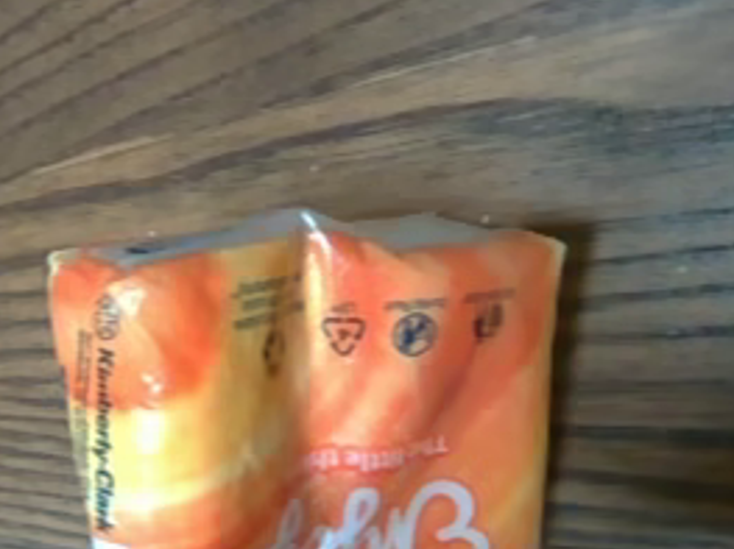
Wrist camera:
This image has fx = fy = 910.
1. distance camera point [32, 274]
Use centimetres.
16.2 centimetres
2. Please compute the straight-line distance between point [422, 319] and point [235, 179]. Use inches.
2.0 inches
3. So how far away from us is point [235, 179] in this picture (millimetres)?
136 millimetres
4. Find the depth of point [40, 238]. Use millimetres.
159 millimetres
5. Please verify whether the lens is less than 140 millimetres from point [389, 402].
Yes
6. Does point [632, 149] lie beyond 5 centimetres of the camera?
Yes
